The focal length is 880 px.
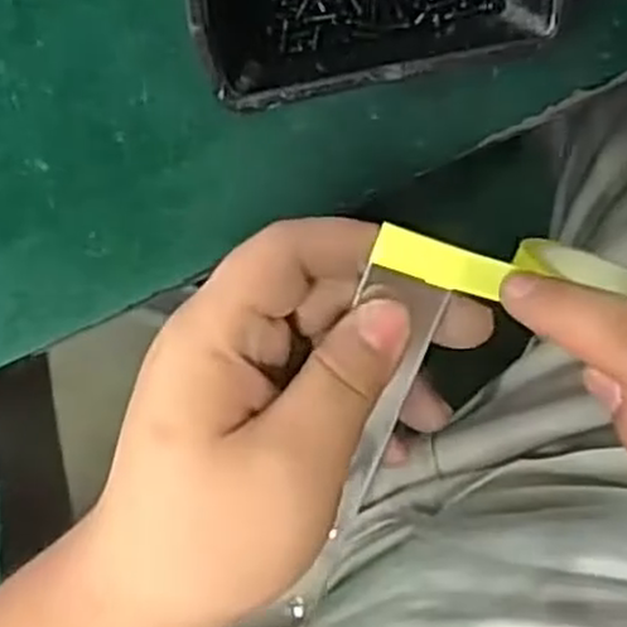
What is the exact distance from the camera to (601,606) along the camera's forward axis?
33.0 centimetres

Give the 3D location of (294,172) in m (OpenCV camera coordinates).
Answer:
(-0.007, -0.054, 0.329)

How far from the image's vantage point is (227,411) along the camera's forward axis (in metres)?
0.238

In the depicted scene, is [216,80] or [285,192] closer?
[216,80]

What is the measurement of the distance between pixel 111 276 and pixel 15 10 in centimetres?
11.2

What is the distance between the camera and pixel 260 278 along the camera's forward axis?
0.240m

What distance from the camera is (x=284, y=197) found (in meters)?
0.331

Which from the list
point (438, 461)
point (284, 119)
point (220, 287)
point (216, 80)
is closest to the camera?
point (220, 287)

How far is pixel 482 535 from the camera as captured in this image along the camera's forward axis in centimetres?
37.5

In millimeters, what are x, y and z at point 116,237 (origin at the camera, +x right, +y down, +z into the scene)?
(-75, -29, 330)

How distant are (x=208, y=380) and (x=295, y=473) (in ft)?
0.109

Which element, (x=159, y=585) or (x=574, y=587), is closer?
(x=159, y=585)

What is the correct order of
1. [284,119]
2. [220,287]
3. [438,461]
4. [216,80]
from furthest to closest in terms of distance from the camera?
1. [438,461]
2. [284,119]
3. [216,80]
4. [220,287]

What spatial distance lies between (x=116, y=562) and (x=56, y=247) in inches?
5.19

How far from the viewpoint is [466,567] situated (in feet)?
1.185

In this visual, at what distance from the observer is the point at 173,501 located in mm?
237

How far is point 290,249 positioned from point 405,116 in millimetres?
105

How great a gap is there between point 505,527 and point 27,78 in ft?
0.865

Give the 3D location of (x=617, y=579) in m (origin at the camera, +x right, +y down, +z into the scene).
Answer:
(0.110, 0.096, 0.336)

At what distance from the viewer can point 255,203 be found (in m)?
0.331

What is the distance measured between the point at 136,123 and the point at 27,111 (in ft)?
0.143

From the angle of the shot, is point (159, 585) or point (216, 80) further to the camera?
point (216, 80)

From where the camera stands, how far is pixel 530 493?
15.57 inches
